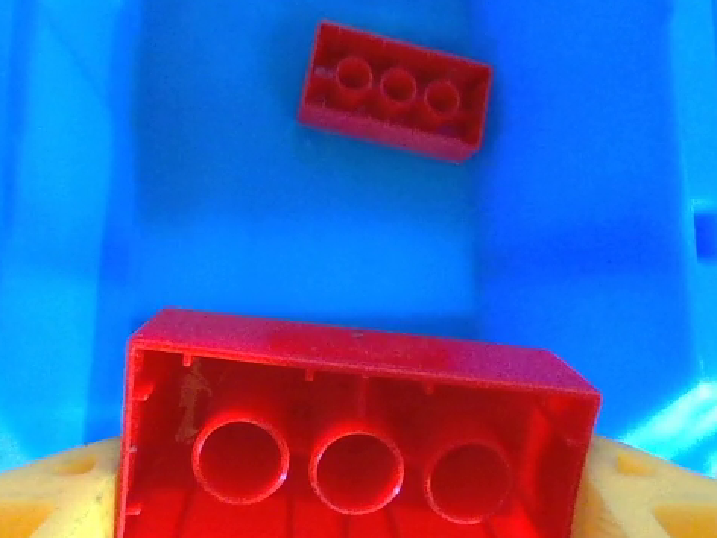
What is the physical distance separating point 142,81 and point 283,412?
168 mm

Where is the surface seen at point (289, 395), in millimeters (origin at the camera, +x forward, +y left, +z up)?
(83, 10, -18)

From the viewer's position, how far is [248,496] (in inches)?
3.17

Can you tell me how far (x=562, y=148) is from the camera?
17.0 cm

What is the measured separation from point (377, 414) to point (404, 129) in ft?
0.455

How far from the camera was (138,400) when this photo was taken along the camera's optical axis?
7.8 cm

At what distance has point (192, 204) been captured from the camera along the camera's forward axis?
21.1cm

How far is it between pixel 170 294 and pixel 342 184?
73 mm

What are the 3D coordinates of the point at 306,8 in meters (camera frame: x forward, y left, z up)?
(0.223, 0.020, 0.099)

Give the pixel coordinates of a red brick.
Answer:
(347, 453)

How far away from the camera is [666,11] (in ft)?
0.422

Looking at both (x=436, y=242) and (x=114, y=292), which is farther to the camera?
(x=436, y=242)

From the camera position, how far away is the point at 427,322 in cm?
22.4

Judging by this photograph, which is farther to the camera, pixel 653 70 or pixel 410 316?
pixel 410 316

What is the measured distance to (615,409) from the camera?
14.5 centimetres

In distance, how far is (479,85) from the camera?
0.212m

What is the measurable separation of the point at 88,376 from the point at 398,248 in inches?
4.54

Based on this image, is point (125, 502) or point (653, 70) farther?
point (653, 70)
